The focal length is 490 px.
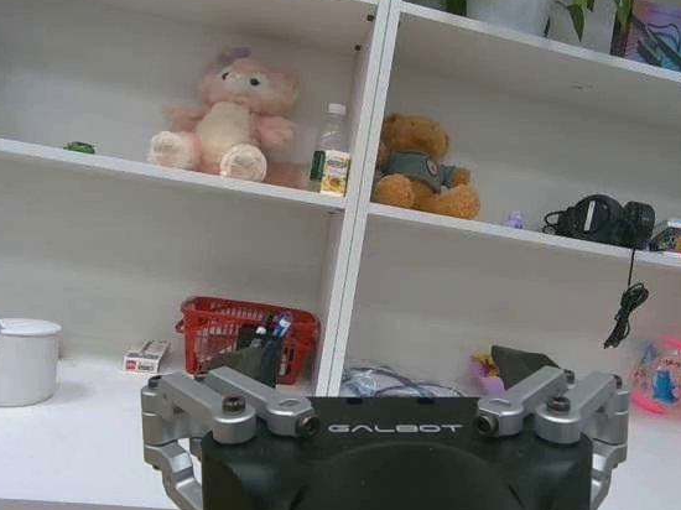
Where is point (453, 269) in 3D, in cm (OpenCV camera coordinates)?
(25.4, 3.2, 107.9)

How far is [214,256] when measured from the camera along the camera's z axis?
1011mm

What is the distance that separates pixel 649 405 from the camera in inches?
42.74

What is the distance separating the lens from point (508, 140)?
1078mm

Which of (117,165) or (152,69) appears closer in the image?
(117,165)

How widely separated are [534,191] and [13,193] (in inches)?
42.91

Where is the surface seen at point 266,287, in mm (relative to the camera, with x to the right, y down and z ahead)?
(-153, 69, 1028)

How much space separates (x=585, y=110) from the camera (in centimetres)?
109.8

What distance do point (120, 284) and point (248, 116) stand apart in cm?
42.6

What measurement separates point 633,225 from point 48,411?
3.233 feet

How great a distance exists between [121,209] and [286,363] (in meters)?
0.46

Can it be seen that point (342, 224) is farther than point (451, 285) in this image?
No

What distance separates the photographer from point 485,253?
108.6 centimetres

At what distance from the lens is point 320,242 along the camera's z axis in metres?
1.04

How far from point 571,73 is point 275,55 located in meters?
0.59

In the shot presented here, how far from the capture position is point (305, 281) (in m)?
1.04

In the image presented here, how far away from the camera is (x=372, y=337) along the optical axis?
1.06 metres

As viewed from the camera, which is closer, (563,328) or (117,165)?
(117,165)

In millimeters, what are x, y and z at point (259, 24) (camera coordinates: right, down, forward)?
(-157, -449, 936)

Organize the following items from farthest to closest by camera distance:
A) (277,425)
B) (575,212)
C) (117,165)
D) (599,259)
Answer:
1. (599,259)
2. (575,212)
3. (117,165)
4. (277,425)

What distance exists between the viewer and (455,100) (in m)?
1.06

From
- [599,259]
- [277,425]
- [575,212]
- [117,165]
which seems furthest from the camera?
[599,259]
